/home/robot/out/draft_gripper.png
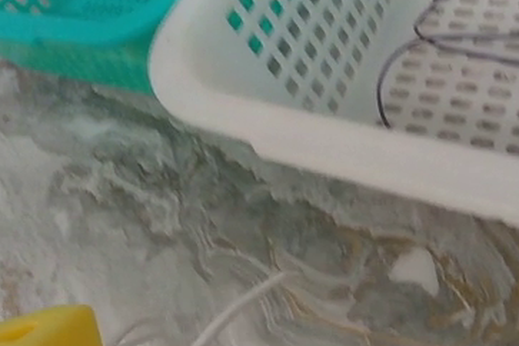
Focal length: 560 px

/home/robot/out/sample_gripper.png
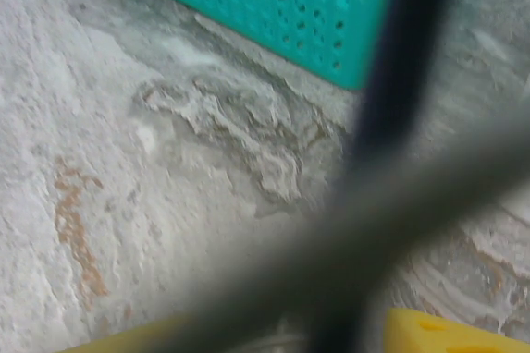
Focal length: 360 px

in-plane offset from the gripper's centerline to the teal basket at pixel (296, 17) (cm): 0.3 to the right, then 7.4 up
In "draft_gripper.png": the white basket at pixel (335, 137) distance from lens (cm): 15.3
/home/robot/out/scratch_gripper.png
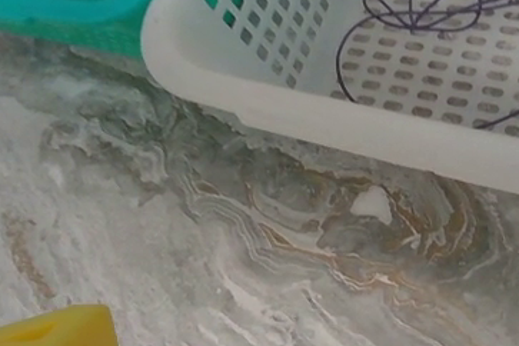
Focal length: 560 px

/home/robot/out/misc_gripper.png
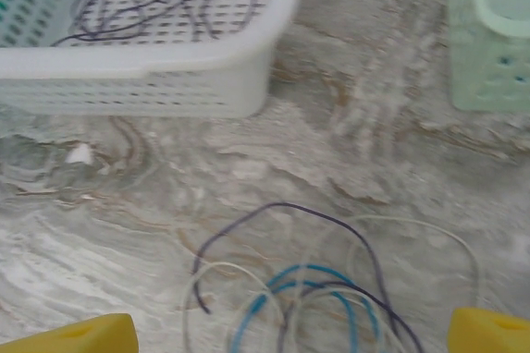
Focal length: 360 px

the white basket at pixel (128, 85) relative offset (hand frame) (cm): 9.1 to the left, then 3.9 up, then 14.3 forward
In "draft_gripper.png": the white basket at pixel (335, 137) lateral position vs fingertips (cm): 0.3 to the right
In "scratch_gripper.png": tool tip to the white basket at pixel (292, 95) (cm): 11.2
